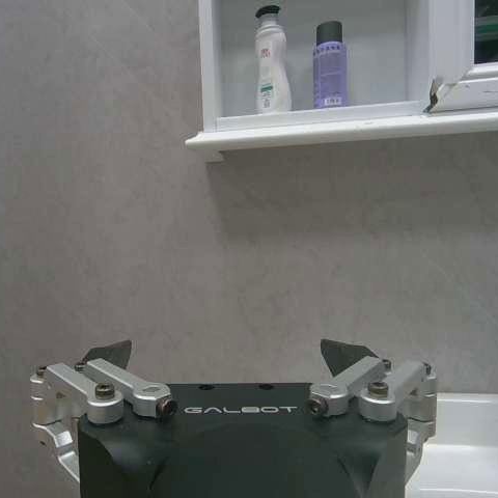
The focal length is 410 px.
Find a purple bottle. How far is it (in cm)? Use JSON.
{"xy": [330, 52], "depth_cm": 53.8}
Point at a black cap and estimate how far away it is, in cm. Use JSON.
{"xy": [330, 31], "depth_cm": 54.1}
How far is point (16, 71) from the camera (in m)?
0.716
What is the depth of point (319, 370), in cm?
64.8
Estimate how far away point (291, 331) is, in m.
0.651
